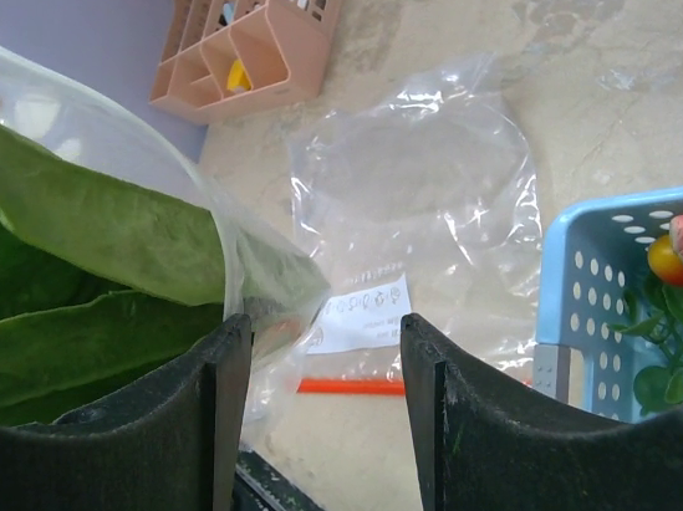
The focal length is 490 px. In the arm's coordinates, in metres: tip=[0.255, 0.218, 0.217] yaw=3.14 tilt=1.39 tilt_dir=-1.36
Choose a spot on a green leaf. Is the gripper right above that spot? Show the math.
Green leaf: at (20, 358)
Spot straight below the gripper: (602, 391)
Gap right in the image: about -0.027 m
Gap up in the image: about -0.018 m, after correcting for the viewing angle (in raw pixels, the point is above the landing spot)
Image right, in the arm's axes = (cos(yaw), sin(yaw)) = (cos(3.14), sin(3.14)) = (-1.000, 0.002)
Image up, in the arm's axes = (-sin(yaw), cos(yaw)) = (-0.002, -1.000)
Move = gap right * image right + gap up * image up = -0.027 * (-1.000, 0.002) + (-0.018) * (-0.002, -1.000) = (0.027, 0.018) m
Target = tip + move = (0.255, 0.218) + (0.027, 0.018) = (0.282, 0.236) m
Distance to move = sqrt(0.027^2 + 0.018^2) = 0.032 m
Lined up (within 0.02 m)? 0.032 >= 0.02, so no
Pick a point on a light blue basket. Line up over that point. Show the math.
Light blue basket: at (596, 243)
Spot straight below the gripper: (602, 391)
Gap right in the image: about 0.035 m
Gap up in the image: about 0.059 m
Image right, in the arm's axes = (cos(yaw), sin(yaw)) = (cos(3.14), sin(3.14)) = (-1.000, 0.002)
Image up, in the arm's axes = (-sin(yaw), cos(yaw)) = (-0.002, -1.000)
Move = gap right * image right + gap up * image up = 0.035 * (-1.000, 0.002) + 0.059 * (-0.002, -1.000) = (-0.035, -0.059) m
Target = tip + move = (0.255, 0.218) + (-0.035, -0.059) = (0.220, 0.159) m
Distance to move = sqrt((-0.035)^2 + (-0.059)^2) = 0.069 m
Lined up before moving (within 0.02 m)? 0.069 >= 0.02, so no
